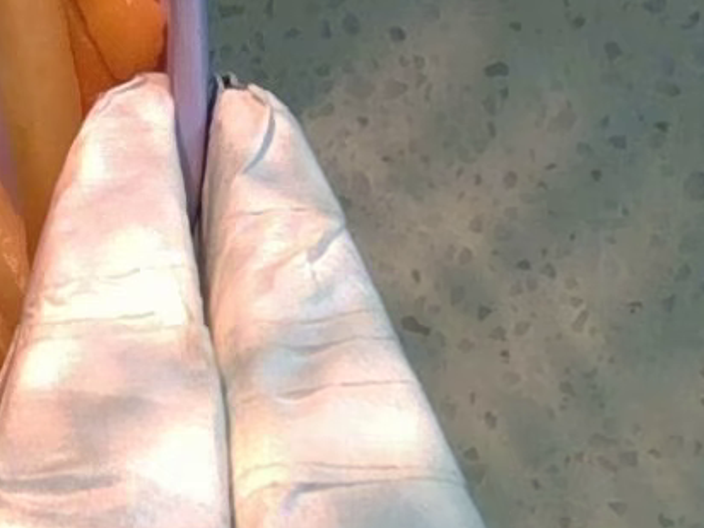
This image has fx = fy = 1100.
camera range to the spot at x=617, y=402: 21.7 centimeters.
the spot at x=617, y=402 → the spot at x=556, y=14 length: 7.0 centimeters.
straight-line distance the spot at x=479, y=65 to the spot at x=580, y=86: 1.7 centimeters.
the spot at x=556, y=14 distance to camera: 20.2 centimeters.
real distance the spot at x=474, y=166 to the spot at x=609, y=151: 2.3 centimeters.
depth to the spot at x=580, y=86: 20.4 centimeters.
